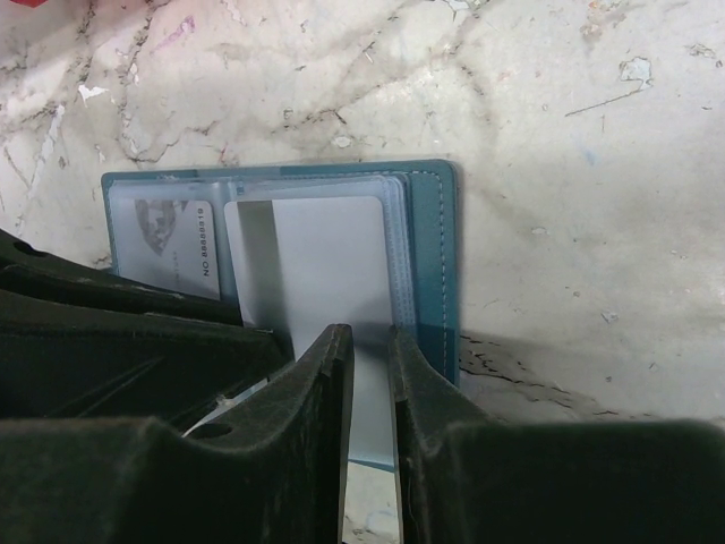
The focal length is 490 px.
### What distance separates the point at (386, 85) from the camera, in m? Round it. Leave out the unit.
0.14

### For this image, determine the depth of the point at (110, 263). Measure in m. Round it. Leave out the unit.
0.23

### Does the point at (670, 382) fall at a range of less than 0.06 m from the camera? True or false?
False

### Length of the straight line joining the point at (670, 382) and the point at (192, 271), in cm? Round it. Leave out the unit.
16

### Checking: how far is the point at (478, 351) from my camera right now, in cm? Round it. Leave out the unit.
14

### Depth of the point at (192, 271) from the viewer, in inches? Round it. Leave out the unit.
7

